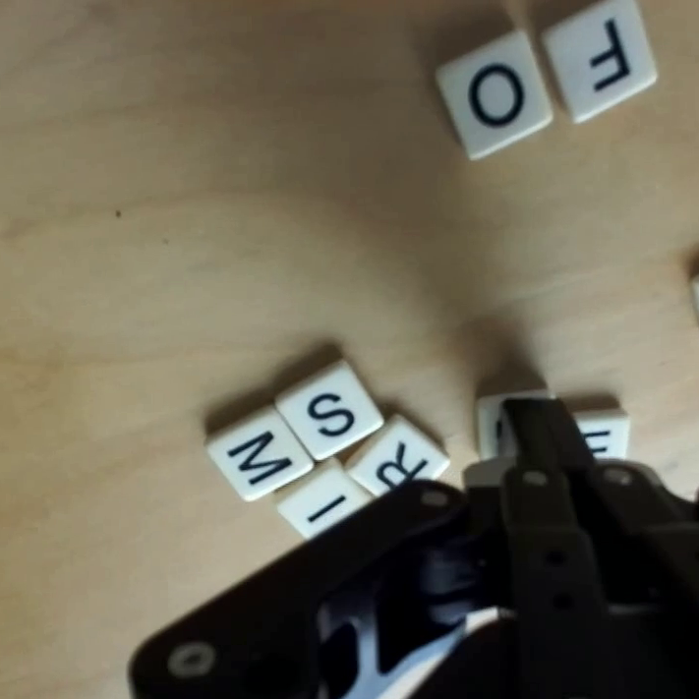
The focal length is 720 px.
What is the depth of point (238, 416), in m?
0.165
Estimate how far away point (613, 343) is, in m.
0.172
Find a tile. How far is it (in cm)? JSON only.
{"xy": [494, 89], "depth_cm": 14.2}
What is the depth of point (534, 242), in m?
0.159
